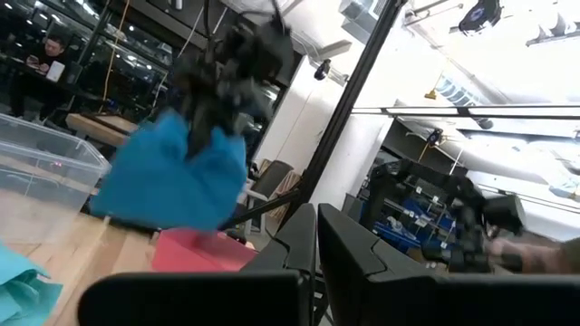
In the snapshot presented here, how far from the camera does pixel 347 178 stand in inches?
168.91

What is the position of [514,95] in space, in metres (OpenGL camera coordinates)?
(2.331, 0.739, -3.045)

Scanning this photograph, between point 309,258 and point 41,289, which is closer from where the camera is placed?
point 309,258

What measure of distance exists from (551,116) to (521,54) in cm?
59.2

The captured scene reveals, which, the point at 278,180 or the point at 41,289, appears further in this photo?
the point at 278,180

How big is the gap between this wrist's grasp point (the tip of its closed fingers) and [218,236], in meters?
0.64

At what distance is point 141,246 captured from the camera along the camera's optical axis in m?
0.60

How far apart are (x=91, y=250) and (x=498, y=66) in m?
3.43

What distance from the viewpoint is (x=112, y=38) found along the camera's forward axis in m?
3.44

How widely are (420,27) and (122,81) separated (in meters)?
3.39

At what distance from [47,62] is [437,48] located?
4.21 meters

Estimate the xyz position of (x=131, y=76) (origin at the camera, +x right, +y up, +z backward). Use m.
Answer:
(-1.930, 1.078, -3.511)

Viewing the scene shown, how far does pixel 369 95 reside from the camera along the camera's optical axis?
3.62m

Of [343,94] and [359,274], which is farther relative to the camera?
[343,94]

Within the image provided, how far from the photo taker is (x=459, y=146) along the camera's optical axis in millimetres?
4604

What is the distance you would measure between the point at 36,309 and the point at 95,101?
3748mm

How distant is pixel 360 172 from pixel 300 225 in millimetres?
4356

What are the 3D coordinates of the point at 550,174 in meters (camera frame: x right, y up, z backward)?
(3.496, -0.113, -3.927)

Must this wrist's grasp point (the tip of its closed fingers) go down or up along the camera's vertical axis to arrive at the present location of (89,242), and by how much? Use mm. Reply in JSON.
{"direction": "down", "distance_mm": 118}

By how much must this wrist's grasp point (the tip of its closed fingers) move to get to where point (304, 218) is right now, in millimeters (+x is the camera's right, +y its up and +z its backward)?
(-6, 3, 20)

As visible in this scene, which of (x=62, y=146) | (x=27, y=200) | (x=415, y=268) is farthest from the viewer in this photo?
(x=62, y=146)

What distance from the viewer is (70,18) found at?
3.24 m

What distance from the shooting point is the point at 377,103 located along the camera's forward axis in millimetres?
3626

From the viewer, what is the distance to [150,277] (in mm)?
35

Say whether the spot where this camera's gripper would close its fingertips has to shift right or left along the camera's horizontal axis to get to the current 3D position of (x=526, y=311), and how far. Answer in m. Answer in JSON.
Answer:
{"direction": "right", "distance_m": 0.020}

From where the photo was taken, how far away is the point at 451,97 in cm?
320.6

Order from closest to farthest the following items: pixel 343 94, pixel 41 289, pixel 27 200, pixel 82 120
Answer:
pixel 41 289, pixel 27 200, pixel 343 94, pixel 82 120
